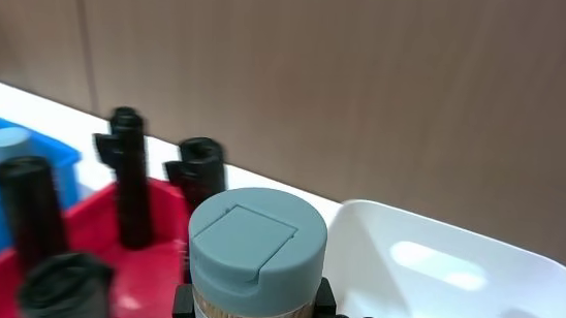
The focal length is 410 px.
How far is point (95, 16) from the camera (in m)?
0.631
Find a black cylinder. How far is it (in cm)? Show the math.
Position in the image: (23, 178)
Opposite edges: (6, 218), (57, 203)
Apparent span = √((57 − 6)² + (218 − 203)²) = 53 px
Real span ≈ 4.0 cm
Depth = focal length × real span ÷ apparent span = 410 × 4.0 ÷ 53 = 30.9 cm
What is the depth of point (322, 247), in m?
0.128
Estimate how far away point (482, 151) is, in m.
0.447
